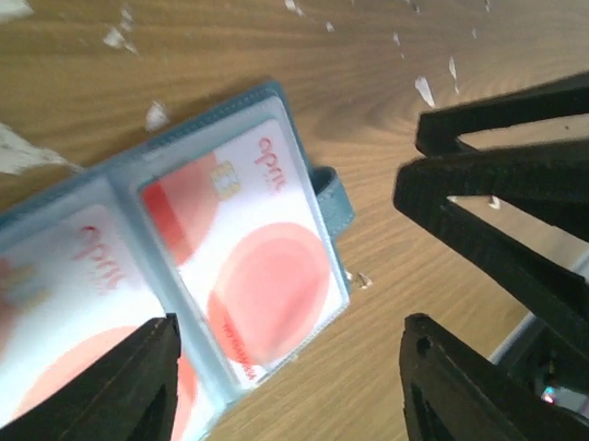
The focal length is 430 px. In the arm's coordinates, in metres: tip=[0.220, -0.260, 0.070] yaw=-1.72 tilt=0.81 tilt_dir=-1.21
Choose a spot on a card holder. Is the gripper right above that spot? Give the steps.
Card holder: at (86, 254)
Spot straight below the gripper: (175, 289)
Error right in the picture ≈ -0.026 m
Error up in the picture ≈ 0.015 m
Picture right, in the arm's axes = (cos(yaw), sin(yaw)) = (cos(-1.72), sin(-1.72)) = (-0.149, -0.989)
Picture up, in the arm's axes = (-sin(yaw), cos(yaw)) = (0.989, -0.149)
Move = error right × picture right + error up × picture up = -0.026 × (-0.149, -0.989) + 0.015 × (0.989, -0.149) = (0.019, 0.023) m
New position = tip + move = (0.220, -0.260) + (0.019, 0.023) = (0.239, -0.237) m
Length of the move = √(0.019² + 0.023²) = 0.030 m
Lined up (within 0.02 m)? 0.030 ≥ 0.02, so no
